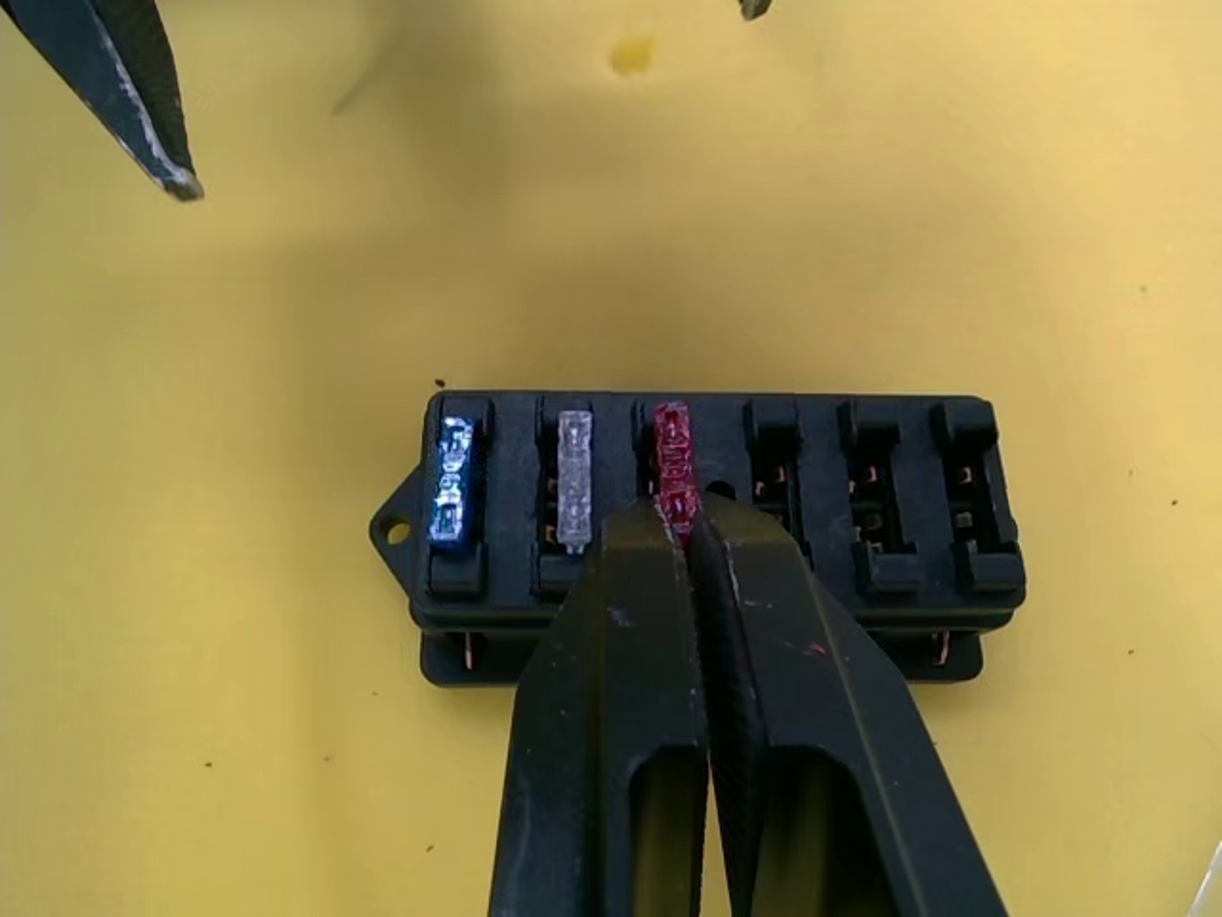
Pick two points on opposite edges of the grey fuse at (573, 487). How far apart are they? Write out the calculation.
Actual size ≈ 2.2 cm
Edge pixels: (573, 411), (573, 553)
Size in pixels = 553 − 411 = 142 px
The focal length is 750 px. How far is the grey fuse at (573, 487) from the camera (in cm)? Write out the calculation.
Distance from the camera = focal length × actual size ÷ size in pixels = 750 × 2.2 ÷ 142 = 11.6 cm
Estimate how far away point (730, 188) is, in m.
0.16
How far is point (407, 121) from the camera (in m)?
0.17
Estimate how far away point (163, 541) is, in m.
0.13
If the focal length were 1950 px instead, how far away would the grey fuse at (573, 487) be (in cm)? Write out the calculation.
Distance from the camera = focal length × actual size ÷ size in pixels = 1950 × 2.2 ÷ 142 = 30.2 cm
